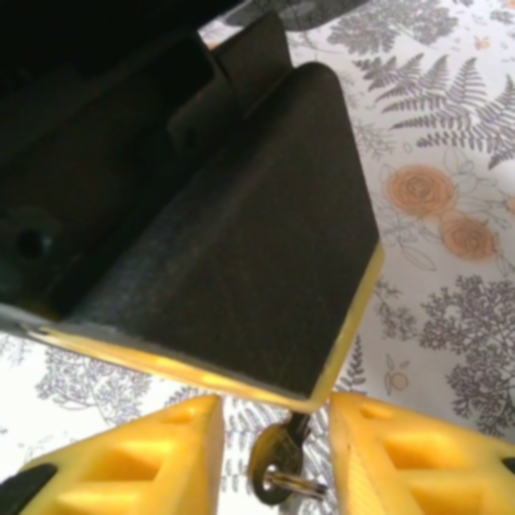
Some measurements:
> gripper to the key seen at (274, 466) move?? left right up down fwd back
0.000 m left, 0.009 m down, 0.006 m back.
